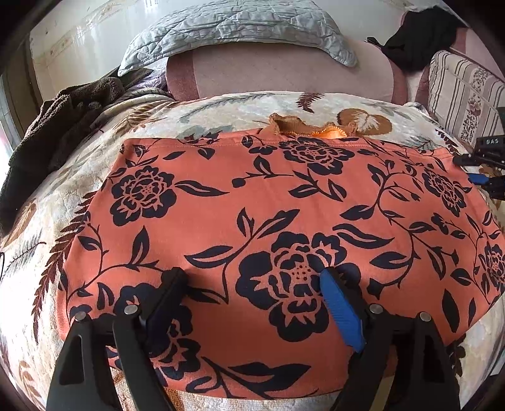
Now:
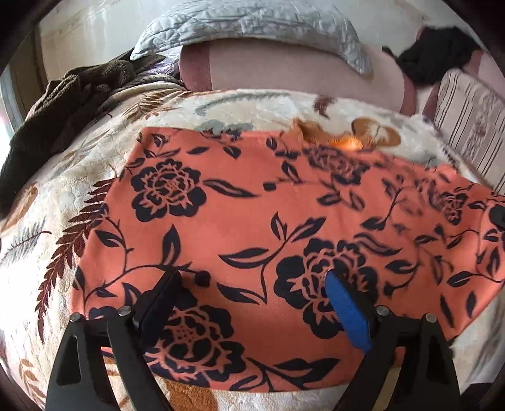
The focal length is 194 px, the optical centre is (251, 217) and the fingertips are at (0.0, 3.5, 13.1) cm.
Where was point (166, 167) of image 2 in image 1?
[143, 174]
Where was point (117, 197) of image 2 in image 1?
[98, 204]
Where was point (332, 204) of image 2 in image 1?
[307, 196]
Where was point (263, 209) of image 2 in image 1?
[231, 206]
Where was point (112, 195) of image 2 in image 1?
[94, 203]
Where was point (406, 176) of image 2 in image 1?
[397, 162]
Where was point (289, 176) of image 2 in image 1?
[261, 171]
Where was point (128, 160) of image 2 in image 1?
[111, 171]
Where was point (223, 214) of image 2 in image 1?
[191, 213]
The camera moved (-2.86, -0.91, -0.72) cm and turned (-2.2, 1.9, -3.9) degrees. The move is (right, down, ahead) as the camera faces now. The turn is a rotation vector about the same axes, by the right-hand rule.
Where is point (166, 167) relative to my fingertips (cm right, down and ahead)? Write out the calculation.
Same point in image 1: (143, 174)
Lens distortion: too large to triangulate
Depth by eye ≈ 17.5 cm
Right of the camera ≈ -8.5 cm
Down from the camera ≈ -4.9 cm
From the fingertips = (right, down, depth) − fingertips = (-8.5, -4.9, 17.5) − (0.0, 3.5, 13.1) = (-8.5, -8.4, 4.4) cm
If I closed now, would that point be between the fingertips? no
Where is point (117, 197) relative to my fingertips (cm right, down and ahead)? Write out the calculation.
Same point in image 1: (98, 204)
Lens distortion: too large to triangulate
Depth by eye ≈ 14.5 cm
Right of the camera ≈ -12.2 cm
Down from the camera ≈ -1.8 cm
From the fingertips = (right, down, depth) − fingertips = (-12.2, -1.8, 14.5) − (0.0, 3.5, 13.1) = (-12.2, -5.3, 1.4) cm
If I closed now, would that point be between the fingertips? no
